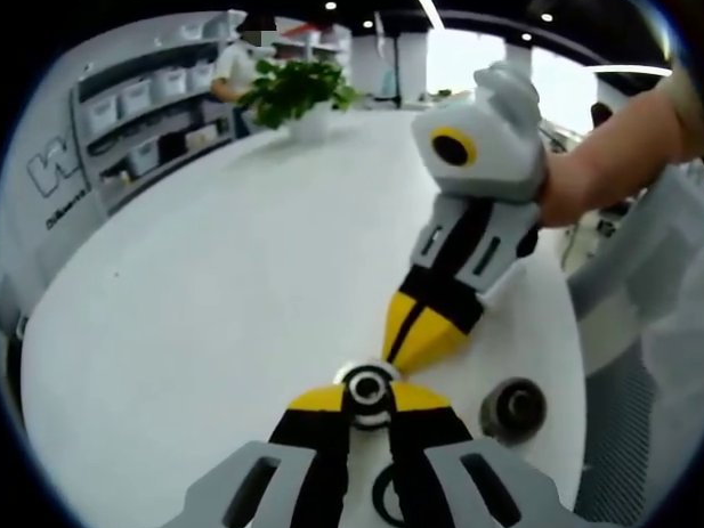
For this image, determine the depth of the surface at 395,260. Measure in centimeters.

roughly 22.5 centimeters

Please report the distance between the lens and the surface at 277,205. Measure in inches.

roughly 13.3 inches

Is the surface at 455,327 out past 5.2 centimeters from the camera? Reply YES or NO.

YES

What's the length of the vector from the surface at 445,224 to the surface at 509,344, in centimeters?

roughly 10.2 centimeters

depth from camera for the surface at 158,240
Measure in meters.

roughly 0.318 meters

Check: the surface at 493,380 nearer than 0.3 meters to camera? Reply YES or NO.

YES

